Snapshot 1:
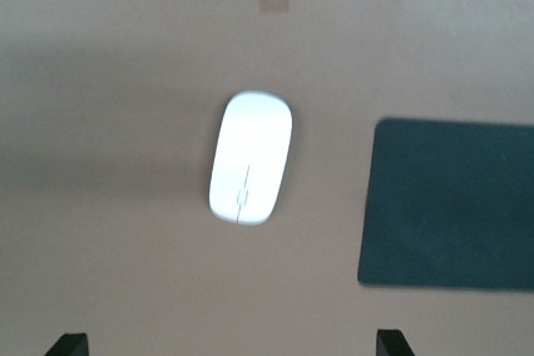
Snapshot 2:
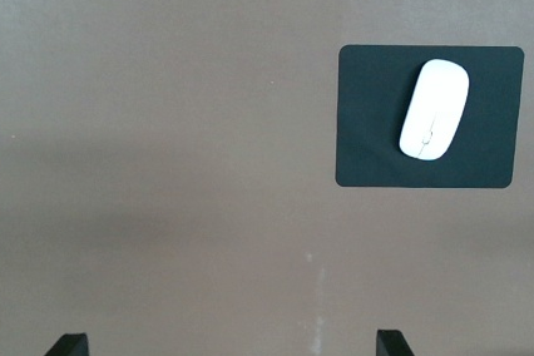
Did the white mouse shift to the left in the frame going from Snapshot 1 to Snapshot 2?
no

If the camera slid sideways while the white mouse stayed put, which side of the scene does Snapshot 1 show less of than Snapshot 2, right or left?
left

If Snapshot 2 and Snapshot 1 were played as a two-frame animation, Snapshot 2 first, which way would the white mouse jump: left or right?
left

